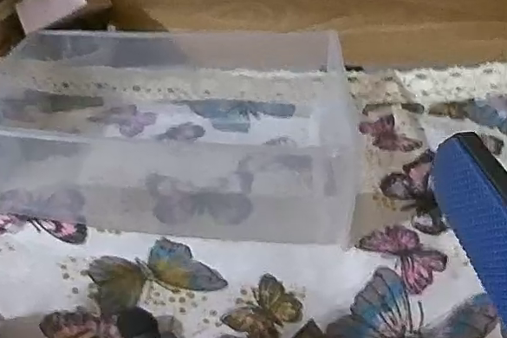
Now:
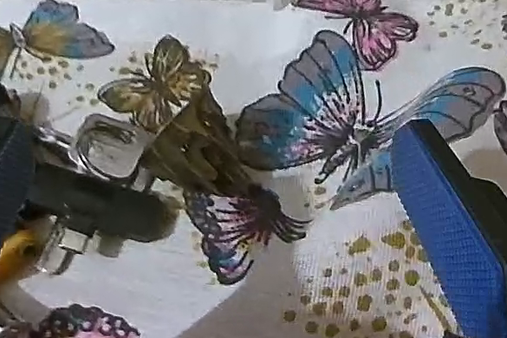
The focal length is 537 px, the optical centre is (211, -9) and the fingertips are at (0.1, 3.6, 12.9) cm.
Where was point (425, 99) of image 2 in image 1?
[454, 314]
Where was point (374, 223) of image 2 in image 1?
out of view
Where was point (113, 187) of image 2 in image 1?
out of view
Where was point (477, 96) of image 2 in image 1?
[490, 311]
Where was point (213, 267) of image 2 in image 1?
out of view
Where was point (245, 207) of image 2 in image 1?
out of view
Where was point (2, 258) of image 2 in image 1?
out of view
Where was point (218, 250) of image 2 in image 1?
out of view
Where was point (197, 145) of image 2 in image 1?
out of view
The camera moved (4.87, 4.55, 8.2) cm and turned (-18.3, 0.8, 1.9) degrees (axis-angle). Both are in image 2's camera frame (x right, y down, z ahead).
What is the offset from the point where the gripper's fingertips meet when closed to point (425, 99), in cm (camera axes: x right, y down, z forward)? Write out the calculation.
Match in image 1: (454, 314)
Lens distortion: too large to triangulate
Estimated depth ≈ 16.5 cm
Right of the camera ≈ 7.1 cm
Down from the camera ≈ 3.6 cm
Offset = (right, down, depth) - fingertips = (7.1, 3.6, 16.5) - (0.1, 3.6, 12.9) = (7.0, 0.0, 3.6) cm
Is that point where the fingertips would close? no
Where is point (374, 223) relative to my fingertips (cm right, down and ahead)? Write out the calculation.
Match in image 1: out of view, so can't triangulate
Estimated depth ≈ 12.6 cm
Right of the camera ≈ 4.3 cm
Down from the camera ≈ 6.0 cm
Offset = (right, down, depth) - fingertips = (4.3, 6.0, 12.6) - (0.1, 3.6, 12.9) = (4.2, 2.4, -0.3) cm
Is that point where the fingertips would close? no
